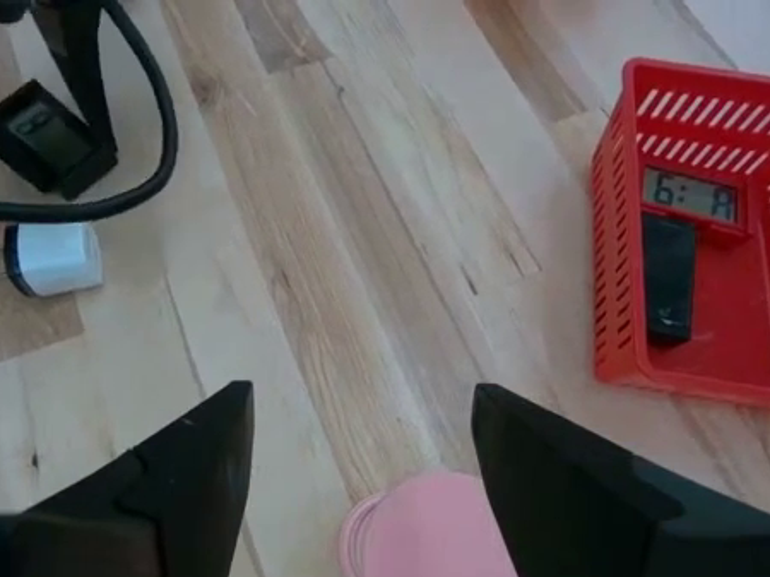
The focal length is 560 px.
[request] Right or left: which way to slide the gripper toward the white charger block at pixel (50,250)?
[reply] Left.
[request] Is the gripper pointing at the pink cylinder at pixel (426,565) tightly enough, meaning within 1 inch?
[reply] No.
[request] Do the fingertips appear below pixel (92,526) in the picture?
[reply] No.
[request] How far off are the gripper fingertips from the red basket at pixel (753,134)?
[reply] Approximately 11.1 inches.
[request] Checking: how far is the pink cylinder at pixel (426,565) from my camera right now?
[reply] Approximately 5.4 inches.
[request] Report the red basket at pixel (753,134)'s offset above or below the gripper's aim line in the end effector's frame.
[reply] Up: 1.6 inches.
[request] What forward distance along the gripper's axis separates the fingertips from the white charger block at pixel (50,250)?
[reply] Approximately 5.5 inches.
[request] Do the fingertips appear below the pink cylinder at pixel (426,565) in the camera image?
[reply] No.
